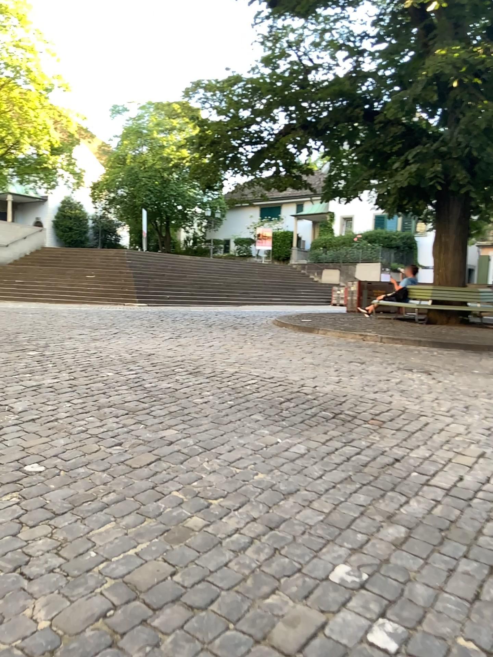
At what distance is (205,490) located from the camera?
2.92 metres

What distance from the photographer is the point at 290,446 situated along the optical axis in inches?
143

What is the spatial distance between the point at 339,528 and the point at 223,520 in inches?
21.7

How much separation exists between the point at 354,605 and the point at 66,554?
1.18 m

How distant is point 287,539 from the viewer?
247 centimetres

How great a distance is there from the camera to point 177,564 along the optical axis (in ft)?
7.32

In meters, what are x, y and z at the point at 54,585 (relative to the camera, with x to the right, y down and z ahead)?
(-0.73, 1.00, 2.06)

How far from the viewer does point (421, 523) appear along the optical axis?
105 inches

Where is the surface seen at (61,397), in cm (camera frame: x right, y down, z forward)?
(-154, 64, 453)

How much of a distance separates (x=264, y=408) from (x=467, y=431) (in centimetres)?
157

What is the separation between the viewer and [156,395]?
4723 mm

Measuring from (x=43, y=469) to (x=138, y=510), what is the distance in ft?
2.51

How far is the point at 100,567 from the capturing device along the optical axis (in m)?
2.18

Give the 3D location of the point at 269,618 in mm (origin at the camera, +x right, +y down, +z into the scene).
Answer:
(86, 1062, 1940)

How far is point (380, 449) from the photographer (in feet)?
12.0

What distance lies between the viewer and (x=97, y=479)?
298cm

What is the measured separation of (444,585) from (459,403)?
9.52 feet
